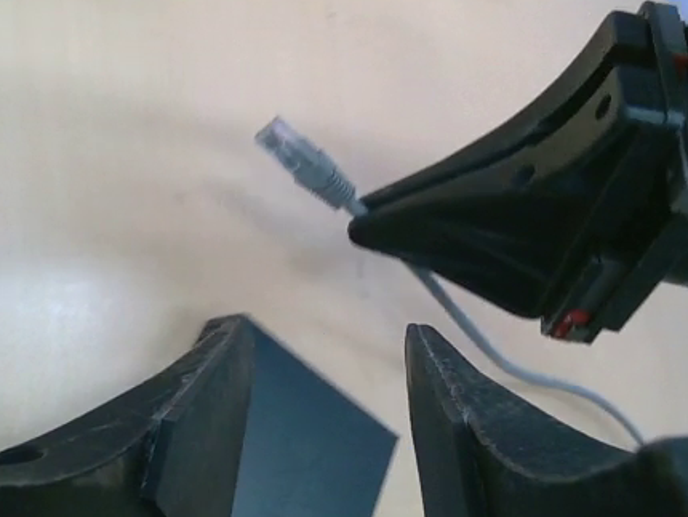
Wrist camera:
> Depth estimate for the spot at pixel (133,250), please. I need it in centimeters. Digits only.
23.5
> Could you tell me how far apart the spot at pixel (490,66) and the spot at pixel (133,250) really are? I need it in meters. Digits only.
0.308
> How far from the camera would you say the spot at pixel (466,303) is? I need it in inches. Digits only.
14.7
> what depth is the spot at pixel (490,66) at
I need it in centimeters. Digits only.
44.4
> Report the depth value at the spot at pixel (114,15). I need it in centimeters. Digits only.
24.8
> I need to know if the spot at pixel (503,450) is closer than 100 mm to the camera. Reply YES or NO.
YES.
